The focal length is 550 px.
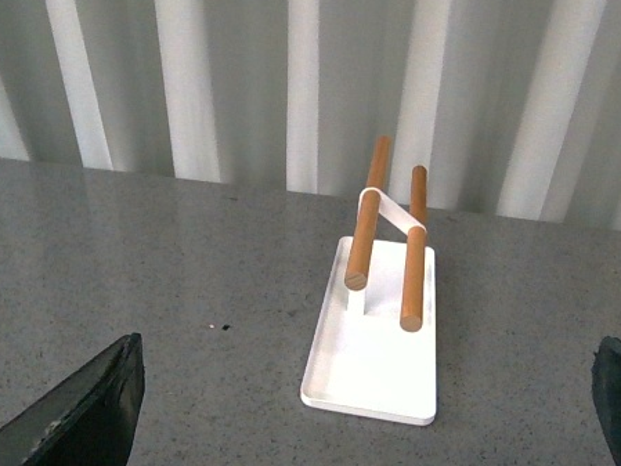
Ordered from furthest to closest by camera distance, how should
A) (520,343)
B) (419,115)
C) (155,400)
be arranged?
(419,115) > (520,343) > (155,400)

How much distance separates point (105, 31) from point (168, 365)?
446 mm

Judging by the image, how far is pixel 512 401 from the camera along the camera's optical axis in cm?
44.1

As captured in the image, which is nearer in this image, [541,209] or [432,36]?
[432,36]

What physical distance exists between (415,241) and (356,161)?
31.6 cm

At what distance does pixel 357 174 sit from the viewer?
2.466ft

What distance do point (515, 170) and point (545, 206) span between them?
0.063 metres

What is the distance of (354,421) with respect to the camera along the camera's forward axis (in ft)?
1.370

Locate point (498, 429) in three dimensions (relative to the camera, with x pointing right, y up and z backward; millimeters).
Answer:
(144, -150, -417)

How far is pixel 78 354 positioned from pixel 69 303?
0.076m

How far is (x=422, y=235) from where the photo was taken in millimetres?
448

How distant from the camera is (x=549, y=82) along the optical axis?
621mm

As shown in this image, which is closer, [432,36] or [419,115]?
[432,36]

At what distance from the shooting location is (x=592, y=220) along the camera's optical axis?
742 millimetres

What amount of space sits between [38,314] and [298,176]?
36.0 centimetres

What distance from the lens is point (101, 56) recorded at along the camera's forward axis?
0.694 metres

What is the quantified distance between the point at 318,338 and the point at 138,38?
1.531 ft

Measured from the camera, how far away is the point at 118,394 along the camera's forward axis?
0.087m

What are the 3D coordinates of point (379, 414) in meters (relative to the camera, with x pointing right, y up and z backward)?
(0.053, -0.138, -0.418)

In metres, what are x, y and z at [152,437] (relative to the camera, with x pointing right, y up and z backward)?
(-0.115, -0.149, -0.399)

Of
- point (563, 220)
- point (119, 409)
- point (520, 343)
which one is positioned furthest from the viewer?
point (563, 220)

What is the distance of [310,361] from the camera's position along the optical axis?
18.11 inches

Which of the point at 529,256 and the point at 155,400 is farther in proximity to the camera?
the point at 529,256
